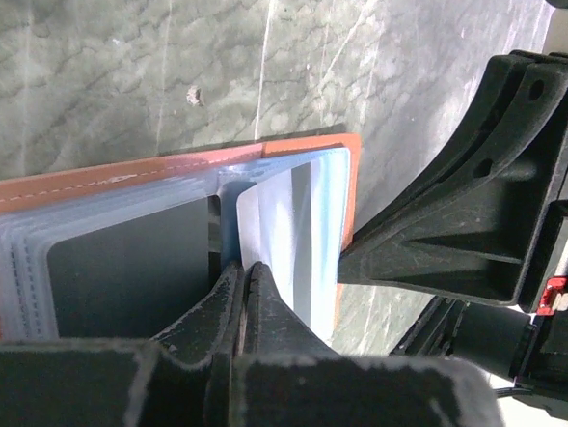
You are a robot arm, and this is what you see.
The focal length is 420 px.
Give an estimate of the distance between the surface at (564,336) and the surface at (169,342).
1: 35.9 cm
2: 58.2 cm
1
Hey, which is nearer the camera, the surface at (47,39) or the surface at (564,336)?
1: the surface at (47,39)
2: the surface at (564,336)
1
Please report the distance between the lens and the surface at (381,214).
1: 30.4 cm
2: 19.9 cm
2
